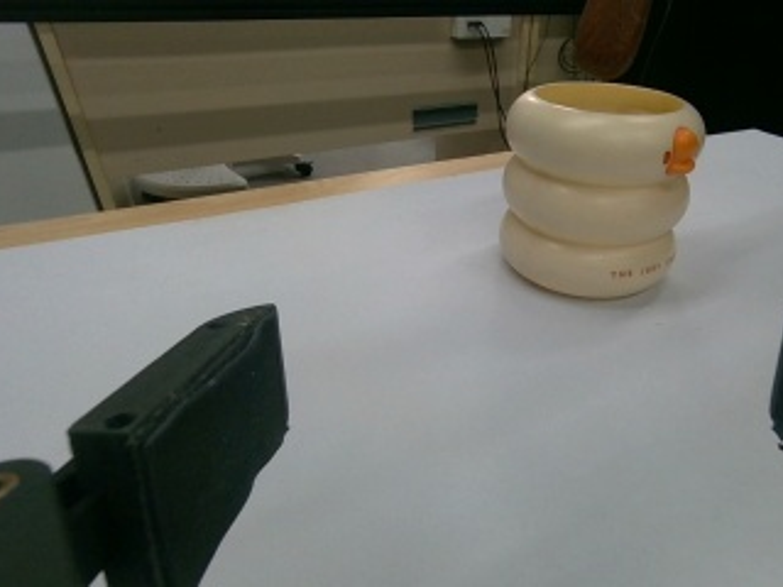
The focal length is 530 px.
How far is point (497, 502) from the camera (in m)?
0.182
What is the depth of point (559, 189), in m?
0.264
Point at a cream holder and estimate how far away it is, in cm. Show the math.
Pixel: (598, 184)
Opposite edges: (504, 185), (687, 194)
Apparent size = √((687 - 504)² + (194 - 185)²) = 183 px
Actual size ≈ 9.5 cm
Depth = focal length × actual size / apparent size = 530 × 9.5 / 183 = 27.5 cm
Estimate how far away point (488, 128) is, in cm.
164.3
